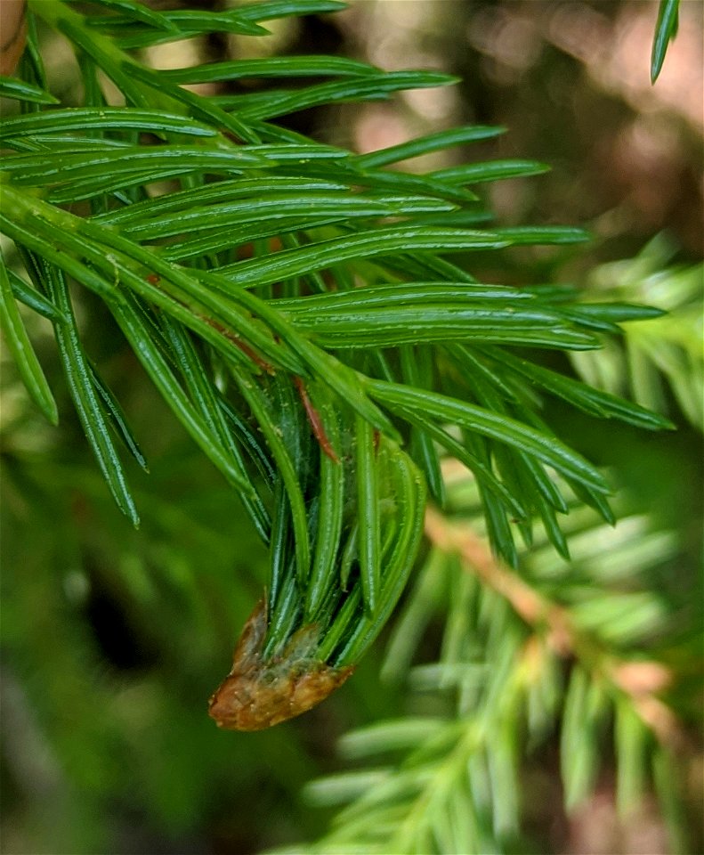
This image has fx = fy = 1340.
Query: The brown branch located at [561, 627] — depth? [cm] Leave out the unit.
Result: 9.3
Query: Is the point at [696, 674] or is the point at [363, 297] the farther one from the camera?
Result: point at [696, 674]
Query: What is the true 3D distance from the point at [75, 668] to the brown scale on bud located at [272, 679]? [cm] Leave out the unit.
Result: 4.8
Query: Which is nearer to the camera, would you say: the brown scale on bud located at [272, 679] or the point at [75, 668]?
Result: brown scale on bud located at [272, 679]
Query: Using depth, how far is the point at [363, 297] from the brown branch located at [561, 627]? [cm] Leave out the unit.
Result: 4.3
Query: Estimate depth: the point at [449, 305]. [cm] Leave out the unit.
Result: 5.7
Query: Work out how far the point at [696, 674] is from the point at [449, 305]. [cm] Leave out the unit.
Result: 4.7
